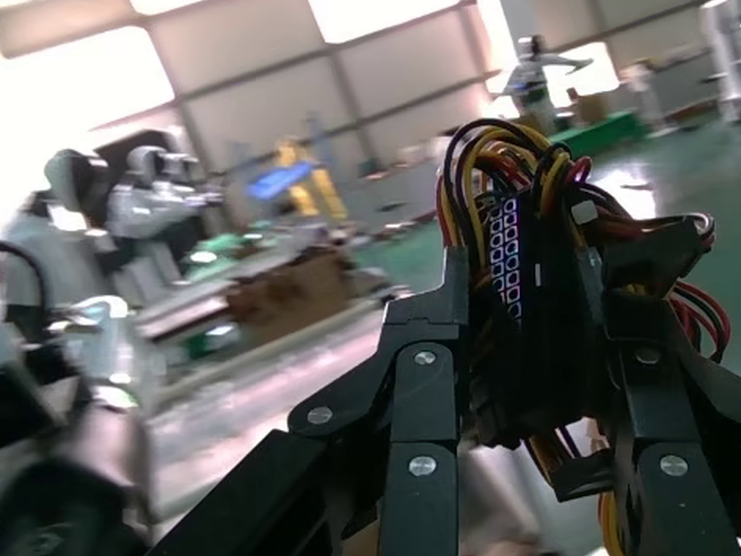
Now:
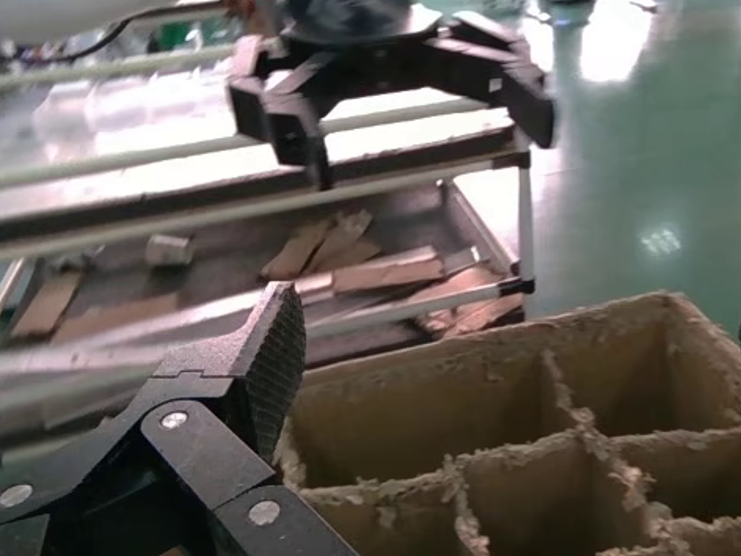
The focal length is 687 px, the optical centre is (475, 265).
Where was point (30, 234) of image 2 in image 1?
out of view
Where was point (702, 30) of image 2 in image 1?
[700, 192]
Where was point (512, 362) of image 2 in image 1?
out of view
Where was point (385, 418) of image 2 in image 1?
out of view
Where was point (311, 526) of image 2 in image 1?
on the gripper
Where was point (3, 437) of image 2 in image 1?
out of view
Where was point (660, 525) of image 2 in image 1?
out of view
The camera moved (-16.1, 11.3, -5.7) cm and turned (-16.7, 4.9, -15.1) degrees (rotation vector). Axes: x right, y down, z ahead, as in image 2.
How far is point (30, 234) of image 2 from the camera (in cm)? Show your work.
Match in image 1: out of view, so can't triangulate
Estimated depth: about 105.9 cm
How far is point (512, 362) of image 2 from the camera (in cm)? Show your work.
Match in image 1: out of view, so can't triangulate
Estimated depth: about 48.5 cm
